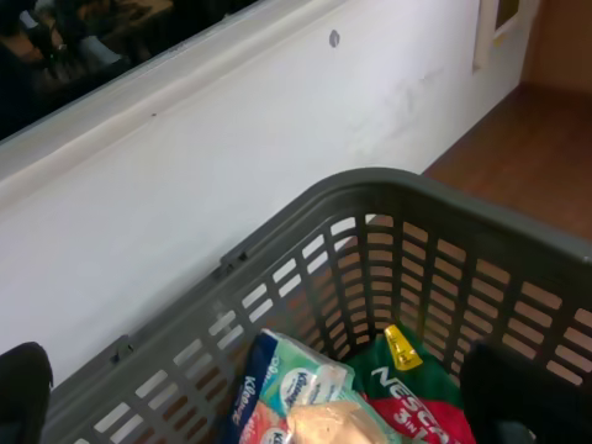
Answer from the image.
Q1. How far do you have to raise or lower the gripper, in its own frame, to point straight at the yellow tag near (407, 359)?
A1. down by 10.3 inches

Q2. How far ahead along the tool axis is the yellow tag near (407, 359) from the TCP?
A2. 10.3 inches

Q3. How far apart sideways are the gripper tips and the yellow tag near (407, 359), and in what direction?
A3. right by 6.2 inches

